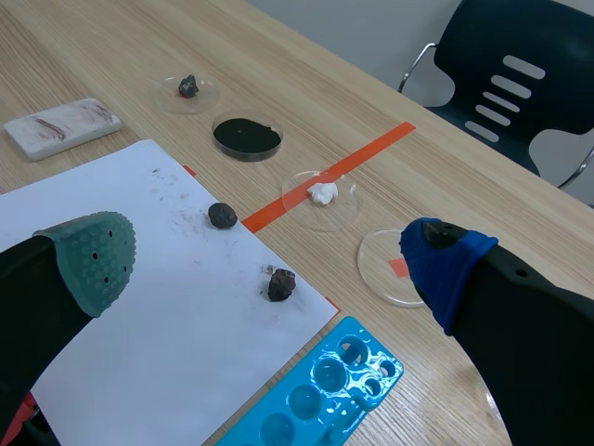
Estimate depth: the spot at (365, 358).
I'd say 23.8 cm.
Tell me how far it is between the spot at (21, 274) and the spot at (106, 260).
Estimated: 2.4 cm.
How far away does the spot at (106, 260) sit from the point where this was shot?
Approximately 9.8 cm.
